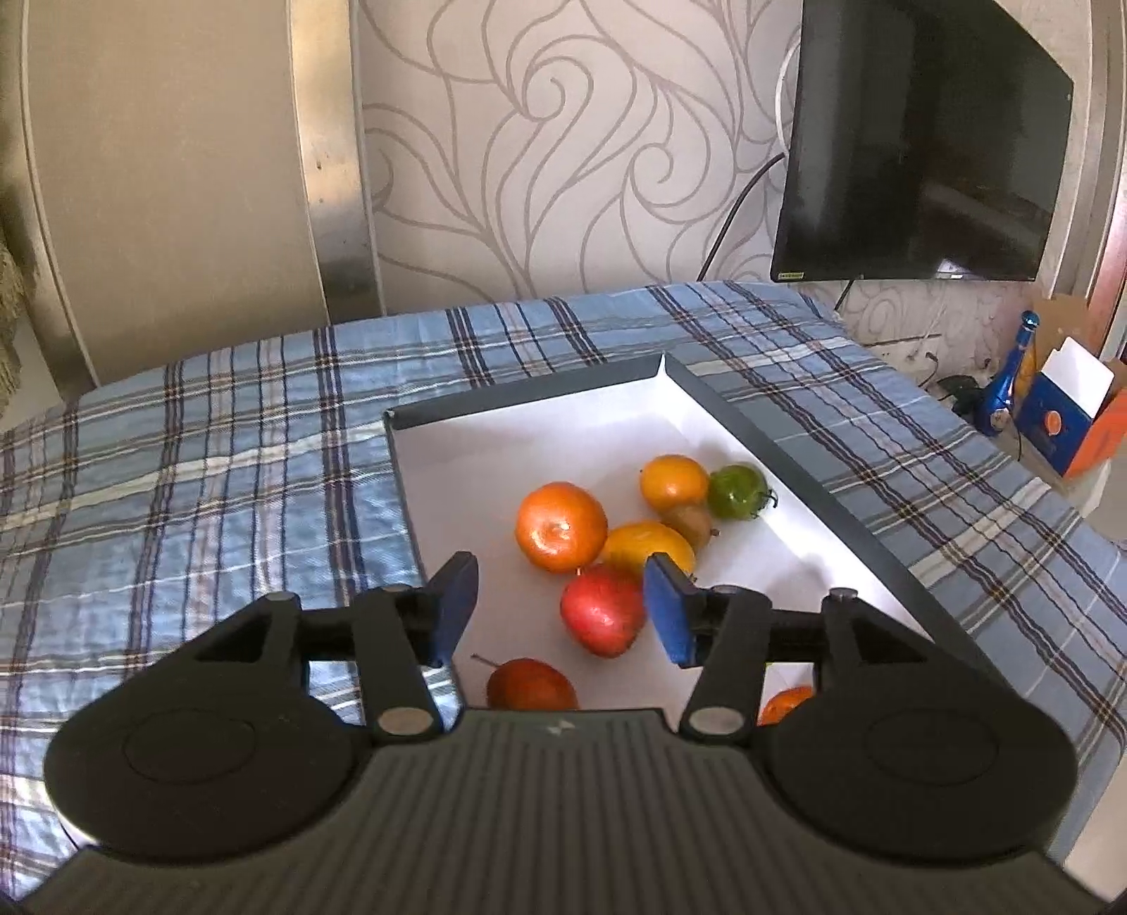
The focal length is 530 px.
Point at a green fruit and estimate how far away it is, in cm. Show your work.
Pixel: (737, 492)
Opposite edges: (723, 466), (752, 520)
Size in the image = sqrt((752 - 723)^2 + (520 - 466)^2) = 61 px
Real size: about 3.0 cm
Depth = focal length * real size / size in the image = 530 * 3.0 / 61 = 26.1 cm
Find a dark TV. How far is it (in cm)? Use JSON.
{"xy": [916, 140], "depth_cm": 50.9}
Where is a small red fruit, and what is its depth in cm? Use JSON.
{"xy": [529, 683], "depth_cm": 16.1}
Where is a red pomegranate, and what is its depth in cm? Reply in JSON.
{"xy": [603, 609], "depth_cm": 17.7}
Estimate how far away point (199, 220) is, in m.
0.36
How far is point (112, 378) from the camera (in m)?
0.40
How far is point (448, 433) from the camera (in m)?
0.28
